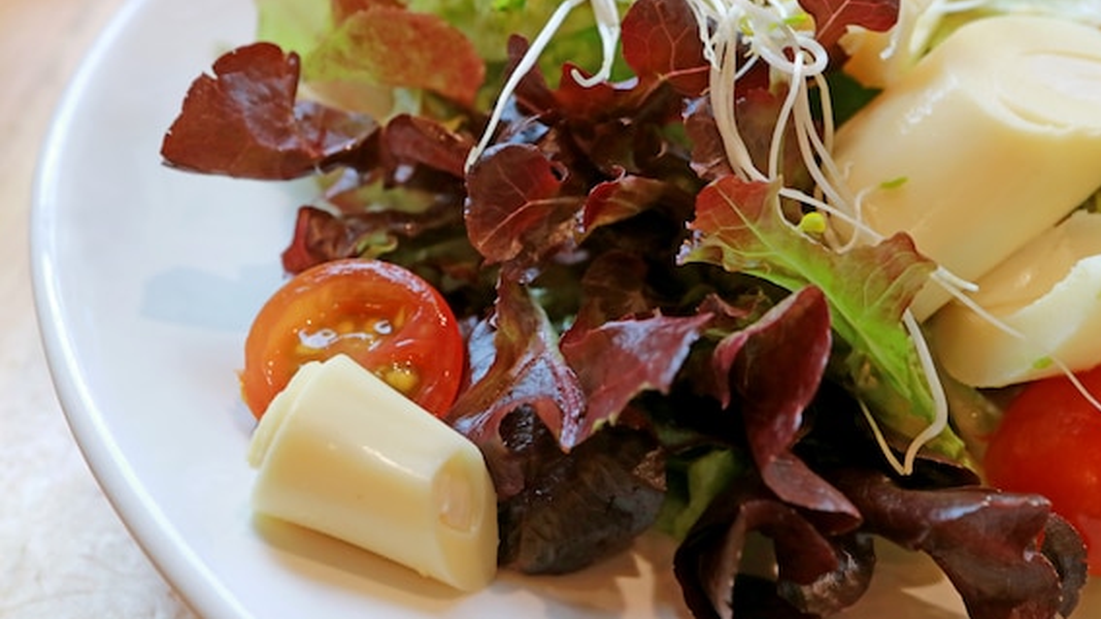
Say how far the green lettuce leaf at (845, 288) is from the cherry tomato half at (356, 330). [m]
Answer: 0.062
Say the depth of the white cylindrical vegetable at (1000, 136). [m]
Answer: 0.231
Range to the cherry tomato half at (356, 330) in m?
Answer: 0.231
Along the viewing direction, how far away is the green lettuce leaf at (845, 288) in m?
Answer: 0.217
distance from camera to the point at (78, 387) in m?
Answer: 0.224
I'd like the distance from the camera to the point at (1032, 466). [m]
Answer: 0.224
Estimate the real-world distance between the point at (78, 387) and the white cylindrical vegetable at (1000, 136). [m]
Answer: 0.119
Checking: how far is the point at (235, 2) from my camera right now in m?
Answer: 0.293
